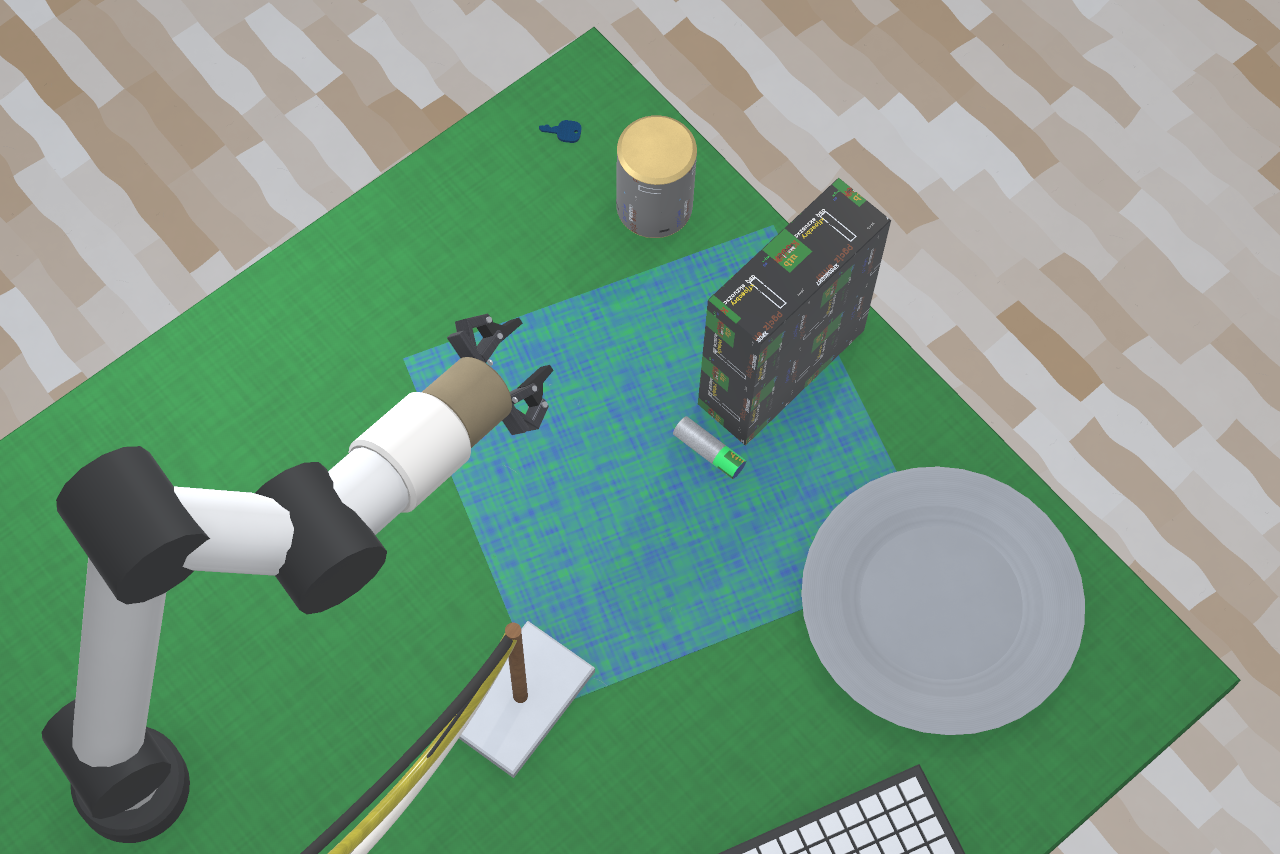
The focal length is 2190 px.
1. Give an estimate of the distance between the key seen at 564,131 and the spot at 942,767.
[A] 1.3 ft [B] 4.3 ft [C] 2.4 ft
[C]
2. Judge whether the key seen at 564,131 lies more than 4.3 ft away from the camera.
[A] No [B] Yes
[B]
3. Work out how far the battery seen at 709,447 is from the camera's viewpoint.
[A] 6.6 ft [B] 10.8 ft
[A]
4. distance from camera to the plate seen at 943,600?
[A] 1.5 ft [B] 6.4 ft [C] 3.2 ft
[B]
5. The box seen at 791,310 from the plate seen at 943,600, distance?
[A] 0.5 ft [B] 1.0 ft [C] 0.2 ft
[B]
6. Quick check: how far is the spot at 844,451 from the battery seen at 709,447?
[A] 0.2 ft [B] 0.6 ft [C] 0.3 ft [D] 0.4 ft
[D]
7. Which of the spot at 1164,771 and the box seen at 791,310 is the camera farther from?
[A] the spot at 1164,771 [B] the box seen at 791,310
[A]
